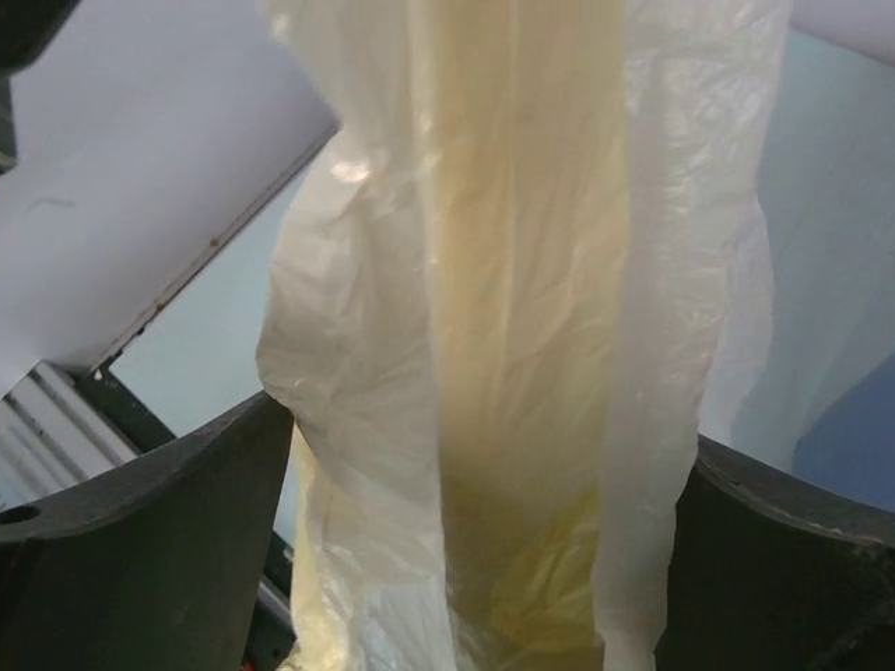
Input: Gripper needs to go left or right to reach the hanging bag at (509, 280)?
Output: Right, that's it.
